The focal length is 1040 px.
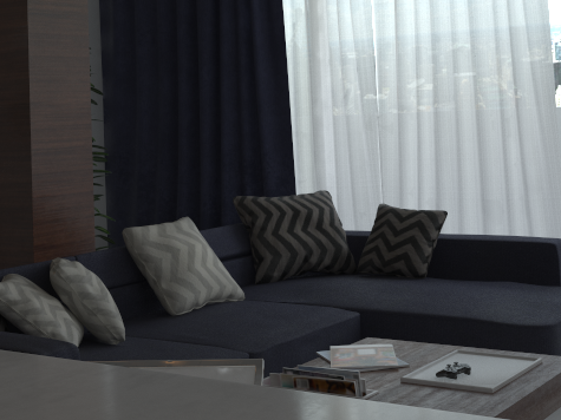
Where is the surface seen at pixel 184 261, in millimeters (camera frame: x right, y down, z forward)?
(-428, 223, 4777)

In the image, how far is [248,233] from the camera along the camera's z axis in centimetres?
564

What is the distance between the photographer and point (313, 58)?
6480mm

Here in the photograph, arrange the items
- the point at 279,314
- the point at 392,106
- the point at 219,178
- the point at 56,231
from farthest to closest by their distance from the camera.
the point at 219,178 > the point at 392,106 > the point at 56,231 > the point at 279,314

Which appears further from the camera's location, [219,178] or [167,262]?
[219,178]

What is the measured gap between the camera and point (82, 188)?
5.90 metres

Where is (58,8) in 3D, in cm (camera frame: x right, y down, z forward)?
(-124, -111, 569)

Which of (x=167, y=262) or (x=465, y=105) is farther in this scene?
(x=465, y=105)

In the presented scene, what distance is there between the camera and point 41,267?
14.5 ft

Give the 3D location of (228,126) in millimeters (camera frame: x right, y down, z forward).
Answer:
(-340, -540, 6833)

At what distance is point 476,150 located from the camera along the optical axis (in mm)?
5992

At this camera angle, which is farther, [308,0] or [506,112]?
[308,0]

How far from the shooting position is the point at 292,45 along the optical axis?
662 cm

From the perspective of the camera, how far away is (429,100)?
615cm

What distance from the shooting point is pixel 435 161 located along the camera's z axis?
6092 millimetres

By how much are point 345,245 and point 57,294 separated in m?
1.74

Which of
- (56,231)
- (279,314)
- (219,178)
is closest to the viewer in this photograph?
(279,314)

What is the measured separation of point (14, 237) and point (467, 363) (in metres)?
3.00

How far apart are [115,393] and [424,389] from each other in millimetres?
1708

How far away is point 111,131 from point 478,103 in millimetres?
2789

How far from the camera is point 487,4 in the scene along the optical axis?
19.2ft

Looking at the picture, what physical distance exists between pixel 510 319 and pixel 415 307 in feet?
1.45

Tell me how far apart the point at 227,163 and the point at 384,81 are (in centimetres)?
123
